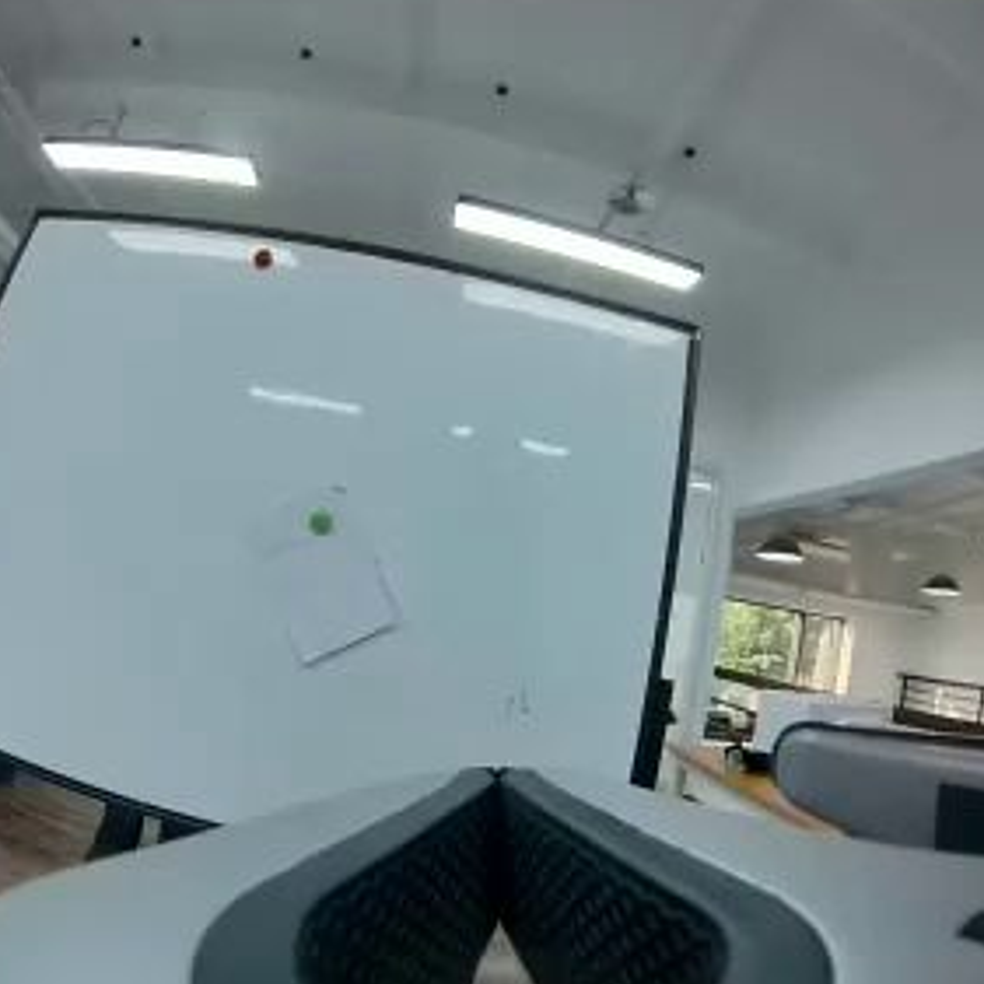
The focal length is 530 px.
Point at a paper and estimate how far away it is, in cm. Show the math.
Position in the image: (323, 579)
Opposite edges: (288, 504), (354, 644)
Apparent size = √((354 − 288)² + (644 − 504)²) = 155 px
Actual size ≈ 21.2 cm
Depth = focal length × actual size / apparent size = 530 × 21.2 / 155 = 72.5 cm
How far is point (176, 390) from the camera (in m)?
0.688
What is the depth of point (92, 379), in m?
0.666
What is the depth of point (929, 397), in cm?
245.3
